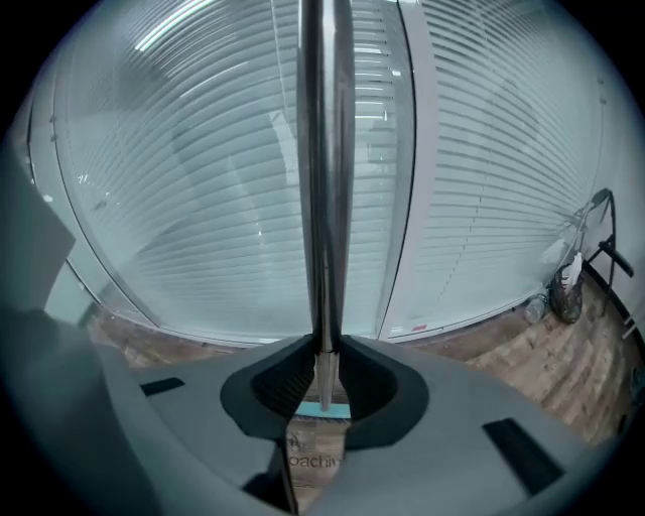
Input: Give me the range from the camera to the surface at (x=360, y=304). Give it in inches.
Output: 13.9
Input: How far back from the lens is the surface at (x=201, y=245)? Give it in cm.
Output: 24.6
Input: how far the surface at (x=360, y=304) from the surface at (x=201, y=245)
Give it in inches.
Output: 14.5
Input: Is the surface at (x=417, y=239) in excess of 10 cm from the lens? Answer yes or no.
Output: yes
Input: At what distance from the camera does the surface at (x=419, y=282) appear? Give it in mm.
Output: 314
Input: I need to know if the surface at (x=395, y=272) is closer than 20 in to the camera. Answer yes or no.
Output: yes
